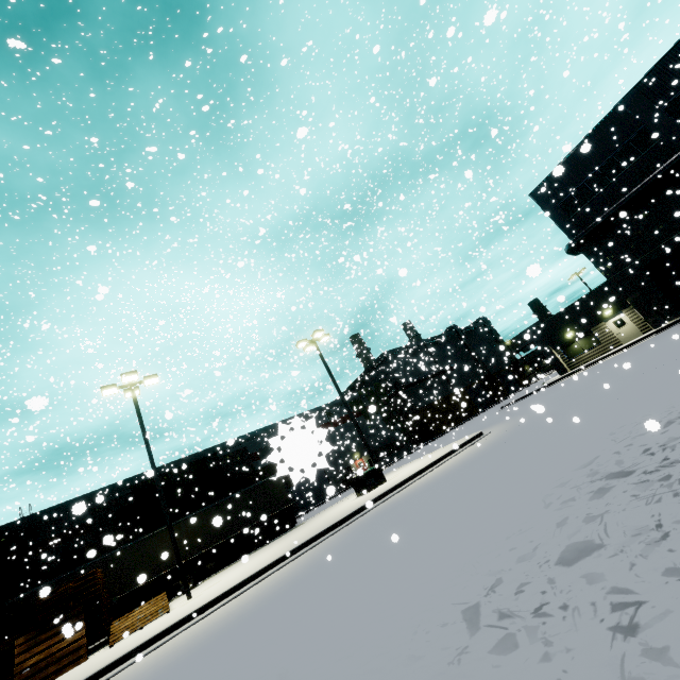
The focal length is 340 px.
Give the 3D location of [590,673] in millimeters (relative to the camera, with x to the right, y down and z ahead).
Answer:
(1414, 1882, 1921)

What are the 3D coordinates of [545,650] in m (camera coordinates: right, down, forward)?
(1.35, 2.04, 2.23)

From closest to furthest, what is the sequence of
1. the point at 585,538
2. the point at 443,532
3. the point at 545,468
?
the point at 585,538 < the point at 443,532 < the point at 545,468

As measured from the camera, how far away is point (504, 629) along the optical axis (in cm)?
264

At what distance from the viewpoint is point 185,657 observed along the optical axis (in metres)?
6.73

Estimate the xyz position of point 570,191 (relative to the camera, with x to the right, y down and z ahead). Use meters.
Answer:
(19.25, -12.40, 28.45)

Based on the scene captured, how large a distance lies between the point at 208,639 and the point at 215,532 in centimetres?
1706

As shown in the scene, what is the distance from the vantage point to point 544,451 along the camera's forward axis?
25.4ft

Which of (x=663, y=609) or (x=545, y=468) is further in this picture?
(x=545, y=468)

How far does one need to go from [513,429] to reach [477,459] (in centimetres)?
375

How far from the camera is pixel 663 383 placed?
26.6 feet

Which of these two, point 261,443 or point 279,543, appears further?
point 261,443

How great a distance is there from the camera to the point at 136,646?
914 centimetres

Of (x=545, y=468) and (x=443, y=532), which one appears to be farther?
(x=545, y=468)

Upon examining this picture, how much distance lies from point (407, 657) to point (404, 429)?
163 feet

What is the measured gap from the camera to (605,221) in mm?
26094

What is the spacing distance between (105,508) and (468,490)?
2910cm

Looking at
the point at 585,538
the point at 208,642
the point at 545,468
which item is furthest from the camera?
the point at 208,642

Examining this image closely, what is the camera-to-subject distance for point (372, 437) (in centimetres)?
4822

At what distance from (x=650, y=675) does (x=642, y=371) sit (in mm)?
13043

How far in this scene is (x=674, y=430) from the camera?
4793 millimetres

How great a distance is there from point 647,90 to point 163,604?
134 feet

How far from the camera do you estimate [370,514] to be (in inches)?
482
